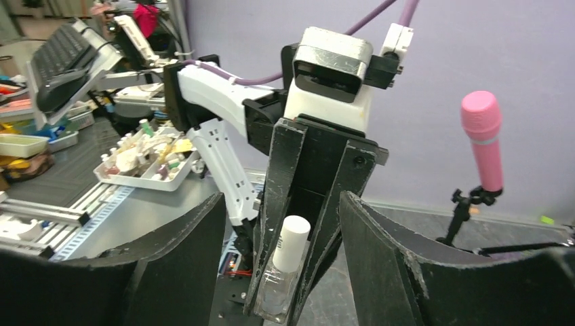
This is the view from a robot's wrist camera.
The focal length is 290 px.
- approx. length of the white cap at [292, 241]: 1.3 in.
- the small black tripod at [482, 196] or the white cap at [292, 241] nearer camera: The white cap.
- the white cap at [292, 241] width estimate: 0.6 in.
